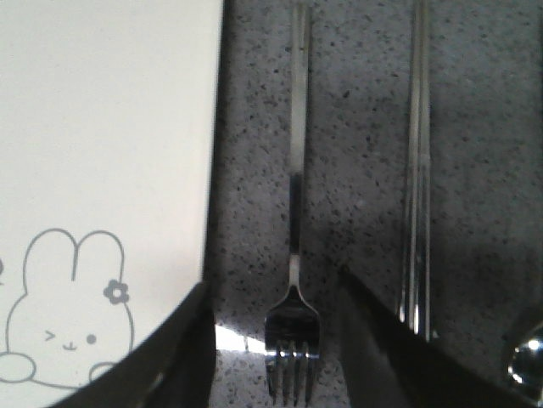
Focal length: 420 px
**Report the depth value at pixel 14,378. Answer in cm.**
19.3 centimetres

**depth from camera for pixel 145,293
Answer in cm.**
19.4 centimetres

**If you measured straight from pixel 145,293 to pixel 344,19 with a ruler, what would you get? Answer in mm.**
161 millimetres

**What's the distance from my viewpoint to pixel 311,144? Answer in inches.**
7.9 inches

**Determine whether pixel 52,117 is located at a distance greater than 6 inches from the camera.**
Yes

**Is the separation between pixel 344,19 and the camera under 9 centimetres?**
No

